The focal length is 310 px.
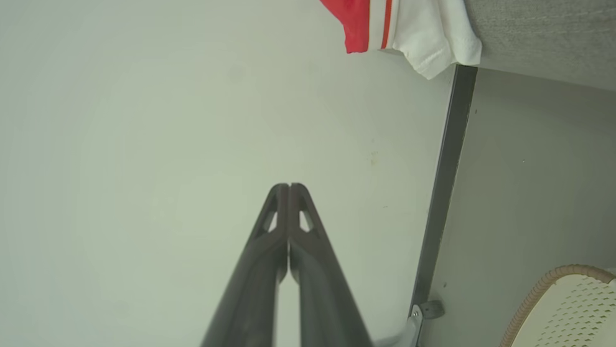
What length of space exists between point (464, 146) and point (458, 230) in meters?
0.206

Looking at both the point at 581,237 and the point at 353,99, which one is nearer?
the point at 581,237

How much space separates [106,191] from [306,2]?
0.519 m

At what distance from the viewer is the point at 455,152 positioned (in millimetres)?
714

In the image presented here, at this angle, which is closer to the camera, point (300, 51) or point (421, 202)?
point (300, 51)

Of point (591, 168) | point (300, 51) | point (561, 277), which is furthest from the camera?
point (300, 51)

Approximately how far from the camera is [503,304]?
62.1 cm

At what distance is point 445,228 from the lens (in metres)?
0.802

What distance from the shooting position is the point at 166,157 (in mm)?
597

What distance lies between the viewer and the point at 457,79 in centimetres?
63.9

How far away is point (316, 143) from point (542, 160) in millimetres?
401

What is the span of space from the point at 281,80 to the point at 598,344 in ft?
2.154

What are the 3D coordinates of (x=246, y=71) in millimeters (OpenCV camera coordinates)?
(-113, -184, 560)

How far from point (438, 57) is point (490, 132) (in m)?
0.496

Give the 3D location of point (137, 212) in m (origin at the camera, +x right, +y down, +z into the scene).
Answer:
(-0.356, 0.080, 0.630)

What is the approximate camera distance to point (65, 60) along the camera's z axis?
490 mm

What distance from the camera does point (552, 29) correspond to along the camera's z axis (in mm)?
153

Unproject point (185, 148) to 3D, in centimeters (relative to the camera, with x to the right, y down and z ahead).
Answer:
(-24.1, -4.9, 59.7)

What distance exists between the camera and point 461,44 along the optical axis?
204 millimetres

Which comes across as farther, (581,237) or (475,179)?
(475,179)

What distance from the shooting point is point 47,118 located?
1.698 ft

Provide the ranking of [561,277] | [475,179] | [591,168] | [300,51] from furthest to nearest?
[475,179] > [300,51] > [591,168] > [561,277]

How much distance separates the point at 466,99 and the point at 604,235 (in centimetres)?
35.3
